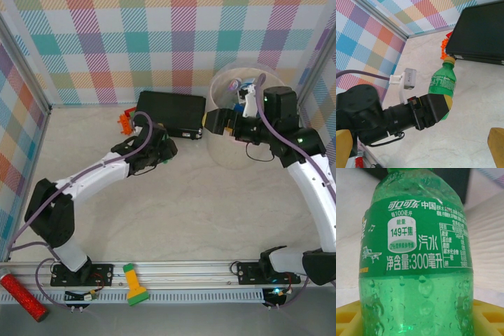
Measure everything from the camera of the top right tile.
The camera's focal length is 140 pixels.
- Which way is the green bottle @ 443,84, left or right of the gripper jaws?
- Right.
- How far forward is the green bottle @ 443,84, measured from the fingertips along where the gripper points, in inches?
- 8.3 in.
